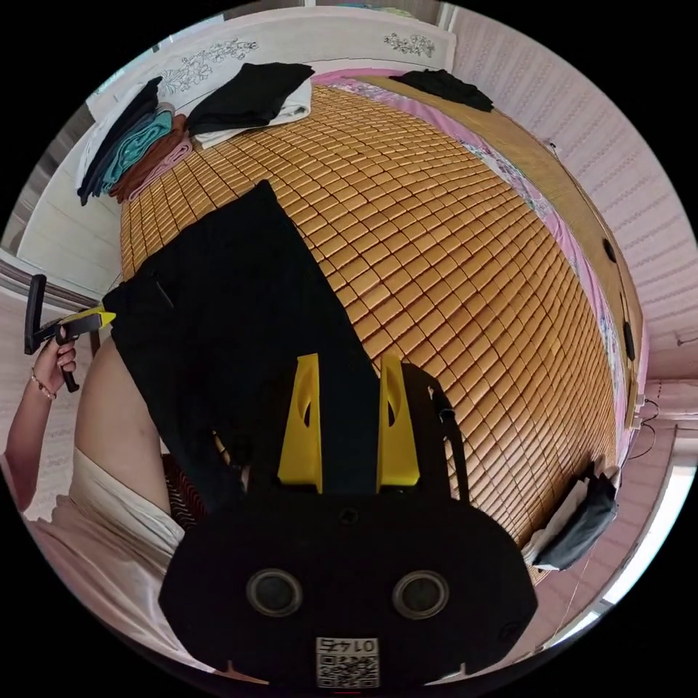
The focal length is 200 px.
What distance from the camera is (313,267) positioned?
0.709 ft

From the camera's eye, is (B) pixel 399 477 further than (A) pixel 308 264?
No

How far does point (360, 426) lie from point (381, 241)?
0.714 feet

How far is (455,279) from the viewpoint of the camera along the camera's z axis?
0.229 meters

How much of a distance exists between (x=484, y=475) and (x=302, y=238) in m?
0.378

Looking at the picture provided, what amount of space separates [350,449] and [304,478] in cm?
15.7

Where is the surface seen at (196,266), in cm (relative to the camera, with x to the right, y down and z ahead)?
(-20.3, -11.8, 20.7)

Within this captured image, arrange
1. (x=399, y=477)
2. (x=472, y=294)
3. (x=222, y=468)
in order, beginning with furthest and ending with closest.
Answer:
(x=472, y=294), (x=222, y=468), (x=399, y=477)

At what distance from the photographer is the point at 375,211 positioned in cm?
23.0

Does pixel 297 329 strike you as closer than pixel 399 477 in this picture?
No

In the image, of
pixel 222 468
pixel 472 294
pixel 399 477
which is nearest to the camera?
pixel 399 477

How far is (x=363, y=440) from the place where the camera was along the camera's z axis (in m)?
0.205

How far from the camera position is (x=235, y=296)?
0.207 m

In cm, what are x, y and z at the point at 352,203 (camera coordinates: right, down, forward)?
(0.2, -20.5, 23.0)

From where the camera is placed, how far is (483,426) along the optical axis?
212mm

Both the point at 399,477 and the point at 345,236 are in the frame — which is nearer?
the point at 399,477

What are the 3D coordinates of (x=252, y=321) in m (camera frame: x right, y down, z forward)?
(-0.108, -0.038, 0.206)

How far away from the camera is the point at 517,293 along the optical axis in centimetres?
23.3

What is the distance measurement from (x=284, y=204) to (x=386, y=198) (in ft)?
0.463

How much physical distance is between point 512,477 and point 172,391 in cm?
47.2

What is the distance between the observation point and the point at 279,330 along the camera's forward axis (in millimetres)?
208

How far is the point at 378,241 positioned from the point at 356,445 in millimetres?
237

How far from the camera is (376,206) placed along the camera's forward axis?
232mm
